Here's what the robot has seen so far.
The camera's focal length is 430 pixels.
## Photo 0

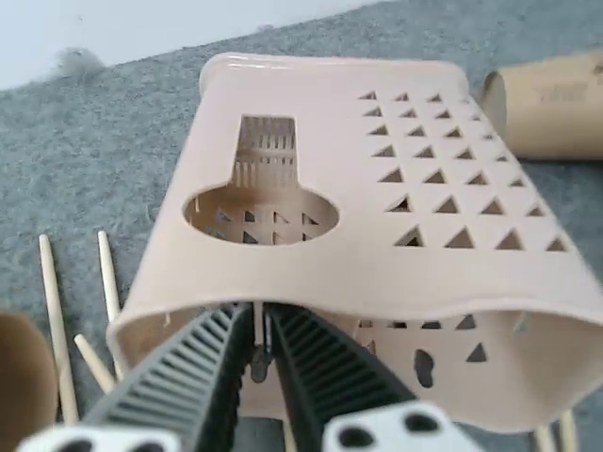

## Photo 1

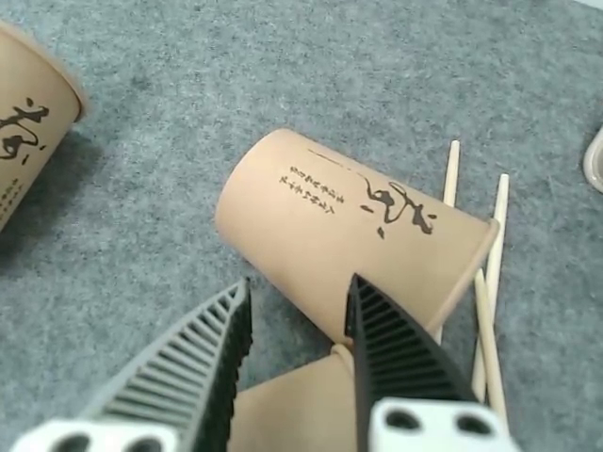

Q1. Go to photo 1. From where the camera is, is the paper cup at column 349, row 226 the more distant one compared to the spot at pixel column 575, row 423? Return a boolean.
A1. false

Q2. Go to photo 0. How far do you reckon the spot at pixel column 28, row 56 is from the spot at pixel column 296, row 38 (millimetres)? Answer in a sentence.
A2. They're about 219 millimetres apart.

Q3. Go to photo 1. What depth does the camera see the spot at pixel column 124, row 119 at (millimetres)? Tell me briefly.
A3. Around 225 millimetres.

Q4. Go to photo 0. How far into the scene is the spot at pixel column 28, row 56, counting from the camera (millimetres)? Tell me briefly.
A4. About 346 millimetres from the camera.

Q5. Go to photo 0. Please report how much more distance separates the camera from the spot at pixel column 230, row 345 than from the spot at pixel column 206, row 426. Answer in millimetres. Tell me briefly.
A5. Looks like 23 millimetres.

